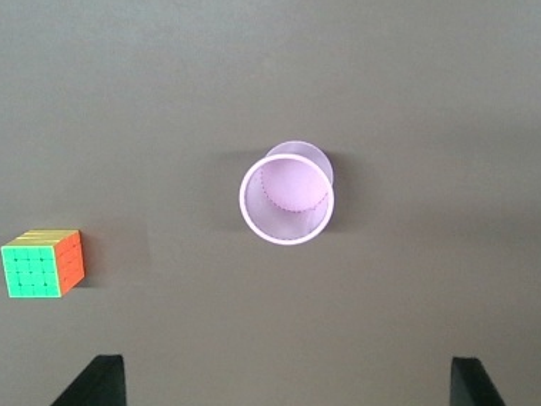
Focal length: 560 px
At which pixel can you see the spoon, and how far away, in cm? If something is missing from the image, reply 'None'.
None
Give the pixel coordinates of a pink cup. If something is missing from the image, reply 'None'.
(286, 200)
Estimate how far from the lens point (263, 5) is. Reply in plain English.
It's about 57.9 cm away.
